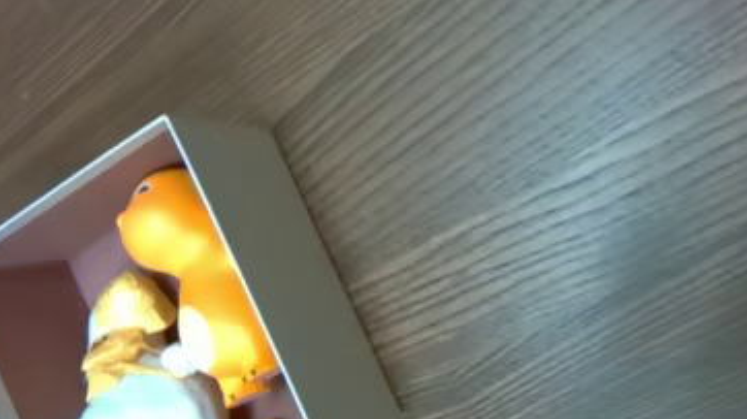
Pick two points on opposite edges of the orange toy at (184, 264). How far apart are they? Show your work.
True size ≈ 13.2 cm
Edge pixels: (143, 182), (250, 396)
Size in pixels = √((250 − 143)² + (396 − 182)²) = 239 px
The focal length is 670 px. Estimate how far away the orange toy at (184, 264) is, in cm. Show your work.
Distance from the camera = focal length × true size ÷ size in pixels = 670 × 13.2 ÷ 239 = 37.0 cm
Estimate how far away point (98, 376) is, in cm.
39.3
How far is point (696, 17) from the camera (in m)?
0.333
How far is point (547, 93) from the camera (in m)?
0.359
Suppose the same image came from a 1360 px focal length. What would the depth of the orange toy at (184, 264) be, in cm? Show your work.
Distance from the camera = focal length × true size ÷ size in pixels = 1360 × 13.2 ÷ 239 = 75.1 cm
